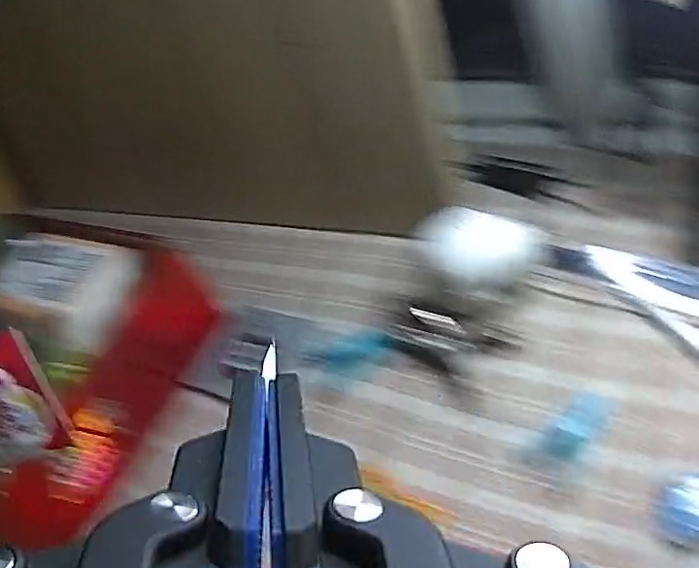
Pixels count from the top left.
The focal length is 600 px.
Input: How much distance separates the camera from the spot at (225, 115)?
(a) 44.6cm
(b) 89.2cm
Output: a
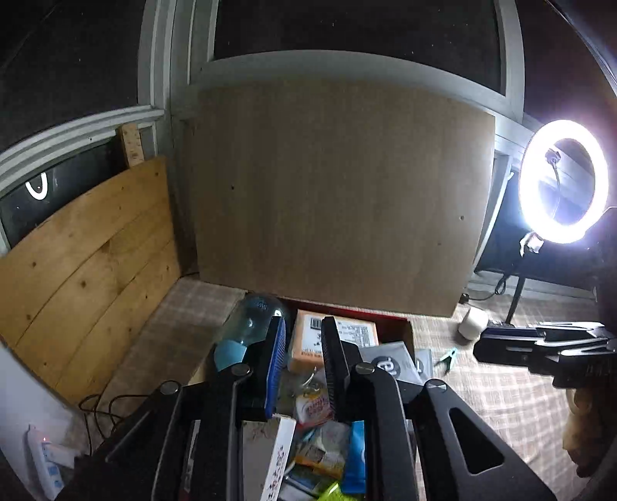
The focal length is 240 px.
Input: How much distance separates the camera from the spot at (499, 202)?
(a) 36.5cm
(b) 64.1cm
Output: a
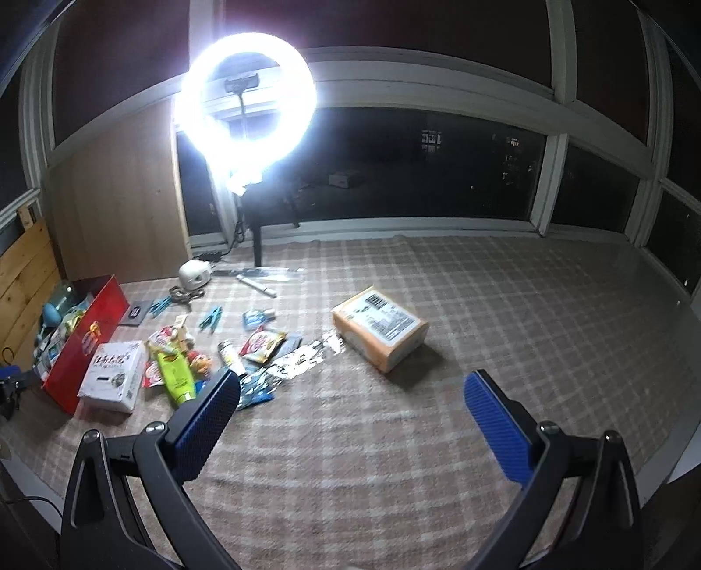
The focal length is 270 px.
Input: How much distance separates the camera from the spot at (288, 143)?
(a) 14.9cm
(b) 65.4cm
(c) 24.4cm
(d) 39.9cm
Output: d
